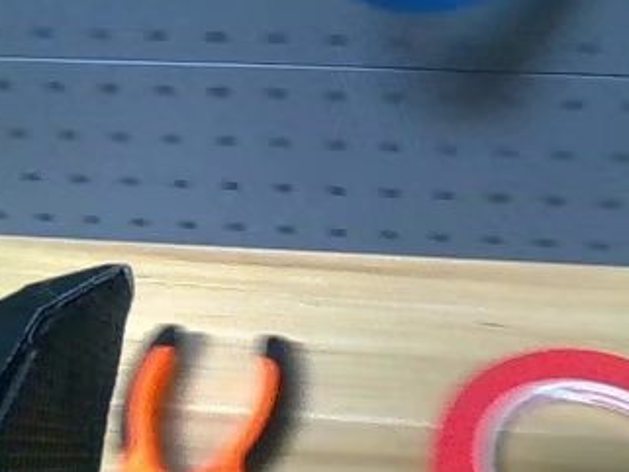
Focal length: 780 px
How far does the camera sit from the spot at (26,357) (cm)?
Its depth is about 7.1 cm.

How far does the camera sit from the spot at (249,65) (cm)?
Its depth is about 31.8 cm.

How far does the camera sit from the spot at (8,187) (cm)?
Its depth is about 36.9 cm.

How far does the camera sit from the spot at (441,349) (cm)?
Its depth is about 32.0 cm.

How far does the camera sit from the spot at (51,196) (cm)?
Its depth is about 37.0 cm.

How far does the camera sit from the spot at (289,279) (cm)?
Its depth is about 35.7 cm.

